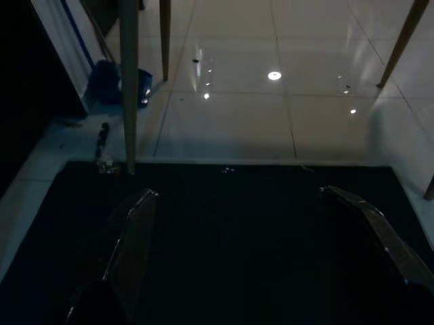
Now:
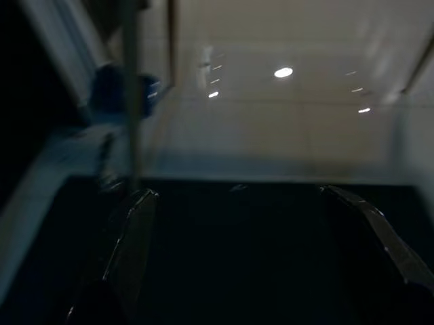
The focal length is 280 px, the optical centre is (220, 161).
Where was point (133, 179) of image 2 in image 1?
[128, 163]
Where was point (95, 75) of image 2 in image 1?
[91, 69]
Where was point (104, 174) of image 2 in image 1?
[101, 159]
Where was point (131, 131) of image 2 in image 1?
[127, 113]
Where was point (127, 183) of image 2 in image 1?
[123, 167]
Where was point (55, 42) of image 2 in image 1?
[56, 35]
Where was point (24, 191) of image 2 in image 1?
[24, 175]
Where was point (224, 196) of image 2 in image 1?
[215, 177]
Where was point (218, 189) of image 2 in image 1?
[209, 171]
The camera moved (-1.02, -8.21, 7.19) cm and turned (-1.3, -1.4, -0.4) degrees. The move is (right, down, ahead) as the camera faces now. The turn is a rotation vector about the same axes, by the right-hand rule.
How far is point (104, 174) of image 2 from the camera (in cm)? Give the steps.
Match in image 1: (101, 159)
Lens distortion: small
Corrected for the turn = (101, 159) rotated by (1.3, 1.4, 0.4) degrees = (109, 152)
Parallax in y = 152 − 174 = -22 px
Pixels from centre = 152 − 161 = -9 px
Depth = (focal length × move down − pixels from centre × move ahead) ÷ parallax = (280 × (-8.21) − (-9) × 7.19) ÷ (-22) = (-2298.8 − (-64.71)) ÷ (-22) = -2234.09 ÷ (-22) = 101.5 cm
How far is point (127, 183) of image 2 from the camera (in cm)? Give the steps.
Match in image 1: (123, 167)
Lens distortion: small
Corrected for the turn = (123, 167) rotated by (1.3, 1.4, 0.4) degrees = (131, 160)
Parallax in y = 160 − 183 = -23 px
Pixels from centre = 160 − 161 = -1 px
Depth = (focal length × move down − pixels from centre × move ahead) ÷ parallax = (280 × (-8.21) − (-1) × 7.19) ÷ (-23) = (-2298.8 − (-7.19)) ÷ (-23) = -2291.61 ÷ (-23) = 99.6 cm
